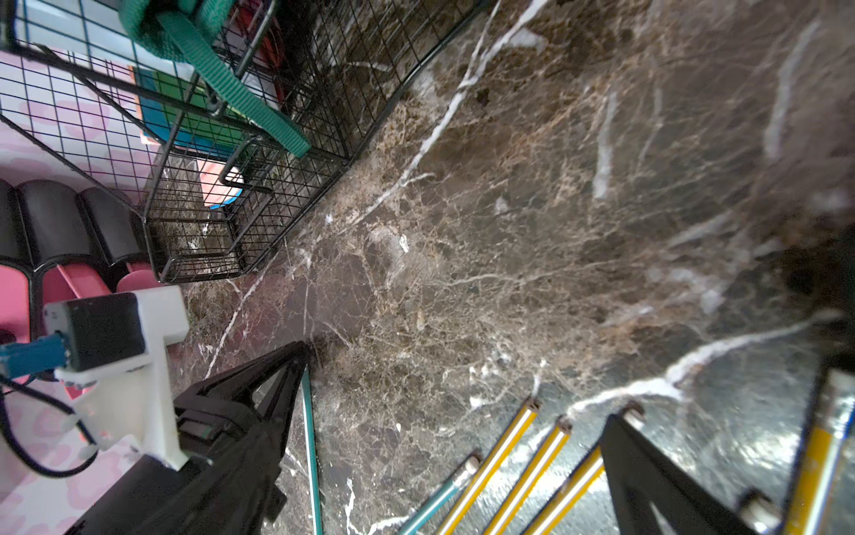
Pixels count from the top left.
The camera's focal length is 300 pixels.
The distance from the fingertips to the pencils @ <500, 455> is 9.5 centimetres.
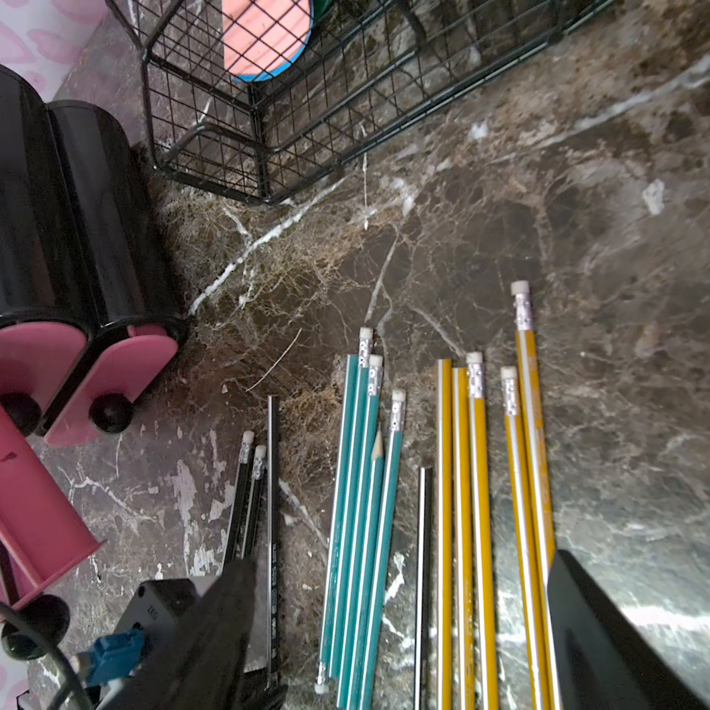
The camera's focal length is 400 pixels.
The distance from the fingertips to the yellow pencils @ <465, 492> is 9.5 centimetres.
